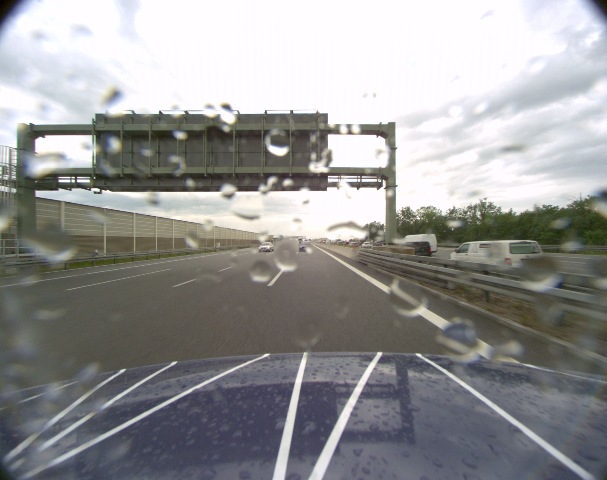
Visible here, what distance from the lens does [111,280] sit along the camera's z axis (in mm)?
10531

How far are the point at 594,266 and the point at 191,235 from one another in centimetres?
4901

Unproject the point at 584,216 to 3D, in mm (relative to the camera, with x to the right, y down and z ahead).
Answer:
(68181, -5554, 52104)

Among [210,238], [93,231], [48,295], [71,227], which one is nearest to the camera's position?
[48,295]

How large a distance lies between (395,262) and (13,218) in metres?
24.1

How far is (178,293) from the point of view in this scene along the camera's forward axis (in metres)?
7.46

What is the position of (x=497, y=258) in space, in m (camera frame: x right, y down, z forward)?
(9.90, 0.97, 11.01)

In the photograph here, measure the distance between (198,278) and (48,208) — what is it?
19063mm

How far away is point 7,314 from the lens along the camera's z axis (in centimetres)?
564

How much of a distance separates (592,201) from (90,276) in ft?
303

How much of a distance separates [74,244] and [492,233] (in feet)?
302

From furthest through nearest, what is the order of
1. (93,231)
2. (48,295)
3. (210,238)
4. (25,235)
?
(210,238) → (93,231) → (25,235) → (48,295)

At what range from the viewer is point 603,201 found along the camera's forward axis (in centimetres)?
5196

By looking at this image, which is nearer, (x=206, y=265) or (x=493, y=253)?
(x=493, y=253)

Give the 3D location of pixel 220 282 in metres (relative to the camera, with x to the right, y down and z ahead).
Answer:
(-3.50, 1.79, 9.27)

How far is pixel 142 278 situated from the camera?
35.8 feet

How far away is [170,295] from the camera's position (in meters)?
7.12

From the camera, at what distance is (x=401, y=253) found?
1276cm

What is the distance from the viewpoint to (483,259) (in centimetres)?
1187

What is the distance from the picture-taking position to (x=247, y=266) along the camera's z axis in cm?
1484

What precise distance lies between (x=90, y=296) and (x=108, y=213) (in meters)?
22.8

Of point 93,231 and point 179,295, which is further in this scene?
point 93,231

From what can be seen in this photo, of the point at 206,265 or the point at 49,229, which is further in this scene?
the point at 49,229
